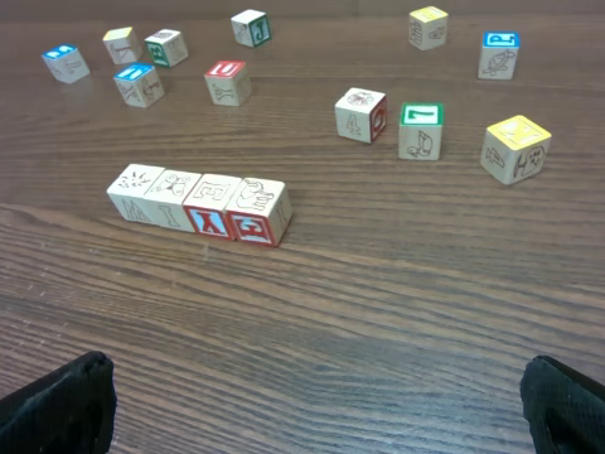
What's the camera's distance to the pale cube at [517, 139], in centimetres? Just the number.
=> 26.0
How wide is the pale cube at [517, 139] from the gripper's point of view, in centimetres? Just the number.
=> 4.1
